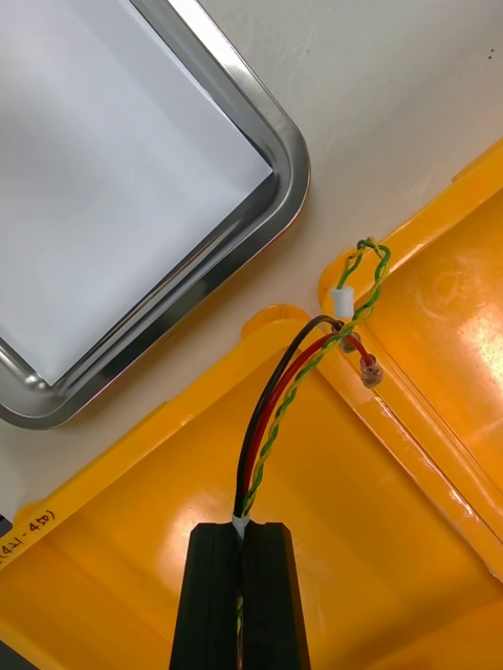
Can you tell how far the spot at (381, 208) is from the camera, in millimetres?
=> Its depth is about 256 mm.
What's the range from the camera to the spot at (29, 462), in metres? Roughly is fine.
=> It's about 0.32 m away.
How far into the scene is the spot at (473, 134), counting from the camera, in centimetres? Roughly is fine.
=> 24 cm, roughly.
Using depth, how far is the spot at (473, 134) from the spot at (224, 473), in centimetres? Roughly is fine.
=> ~28 cm
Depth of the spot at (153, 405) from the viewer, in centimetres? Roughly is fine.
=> The depth is 30 cm.
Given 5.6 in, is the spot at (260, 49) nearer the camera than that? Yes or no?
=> no
